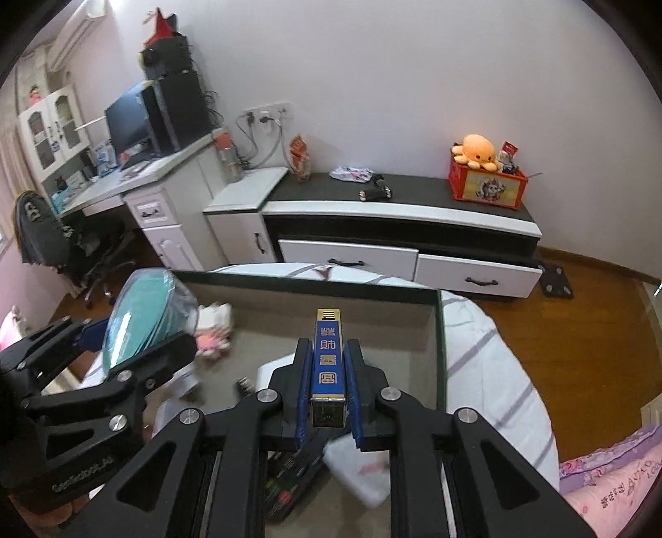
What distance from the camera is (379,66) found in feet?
2.468

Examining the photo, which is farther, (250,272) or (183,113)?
(183,113)

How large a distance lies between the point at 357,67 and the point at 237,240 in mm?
963

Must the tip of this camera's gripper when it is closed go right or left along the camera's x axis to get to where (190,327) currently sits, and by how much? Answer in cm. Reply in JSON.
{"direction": "left", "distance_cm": 7.3}

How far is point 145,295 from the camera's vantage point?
116 millimetres

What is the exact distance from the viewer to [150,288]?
11.8cm

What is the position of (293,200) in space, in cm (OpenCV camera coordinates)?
(-13.6, -34.9, 103.4)

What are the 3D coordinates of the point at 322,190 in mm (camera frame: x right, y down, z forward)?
(-15, -404, 1059)

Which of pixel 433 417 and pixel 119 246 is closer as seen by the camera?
pixel 433 417

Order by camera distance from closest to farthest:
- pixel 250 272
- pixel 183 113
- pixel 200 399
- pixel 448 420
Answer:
pixel 448 420
pixel 200 399
pixel 250 272
pixel 183 113

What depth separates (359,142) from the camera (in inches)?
41.18

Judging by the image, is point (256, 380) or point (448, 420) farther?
point (256, 380)

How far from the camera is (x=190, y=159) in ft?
2.970

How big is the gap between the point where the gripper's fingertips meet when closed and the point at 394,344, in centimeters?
10.7

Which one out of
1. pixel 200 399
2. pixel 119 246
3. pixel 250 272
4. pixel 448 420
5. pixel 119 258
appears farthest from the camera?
pixel 119 258

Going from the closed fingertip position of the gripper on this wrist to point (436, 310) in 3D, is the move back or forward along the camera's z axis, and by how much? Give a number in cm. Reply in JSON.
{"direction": "forward", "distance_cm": 5.8}

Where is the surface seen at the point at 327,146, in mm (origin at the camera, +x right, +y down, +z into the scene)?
(7, -651, 1092)

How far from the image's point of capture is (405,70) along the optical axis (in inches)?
29.04

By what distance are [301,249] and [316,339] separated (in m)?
1.004

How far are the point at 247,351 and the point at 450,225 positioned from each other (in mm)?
874

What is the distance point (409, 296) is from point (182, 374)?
203 mm

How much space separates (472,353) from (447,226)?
31.25 inches

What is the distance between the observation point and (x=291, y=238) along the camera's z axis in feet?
3.551

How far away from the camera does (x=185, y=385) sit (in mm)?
184

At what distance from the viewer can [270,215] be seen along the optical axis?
1015 mm

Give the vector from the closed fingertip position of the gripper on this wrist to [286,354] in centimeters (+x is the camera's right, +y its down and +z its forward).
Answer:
(-3.7, 2.8, 9.4)

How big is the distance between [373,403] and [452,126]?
1210 mm
